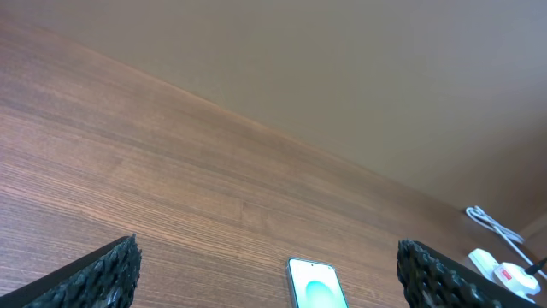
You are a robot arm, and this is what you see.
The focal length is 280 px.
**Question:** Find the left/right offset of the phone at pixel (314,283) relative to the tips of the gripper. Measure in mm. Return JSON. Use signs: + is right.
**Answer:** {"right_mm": 47}

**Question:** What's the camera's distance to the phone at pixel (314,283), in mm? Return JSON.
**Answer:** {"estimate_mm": 319}

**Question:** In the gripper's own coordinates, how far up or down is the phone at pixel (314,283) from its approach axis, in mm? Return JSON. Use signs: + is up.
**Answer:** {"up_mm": -202}

